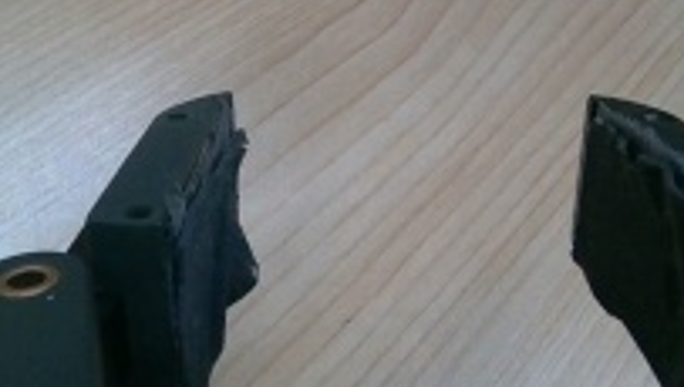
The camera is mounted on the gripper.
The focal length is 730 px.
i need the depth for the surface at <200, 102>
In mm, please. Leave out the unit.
101
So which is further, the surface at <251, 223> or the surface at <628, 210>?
surface at <251, 223>
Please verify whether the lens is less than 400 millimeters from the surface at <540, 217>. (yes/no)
yes
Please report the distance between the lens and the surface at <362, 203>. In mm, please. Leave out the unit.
170
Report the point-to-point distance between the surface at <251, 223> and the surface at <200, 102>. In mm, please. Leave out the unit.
62
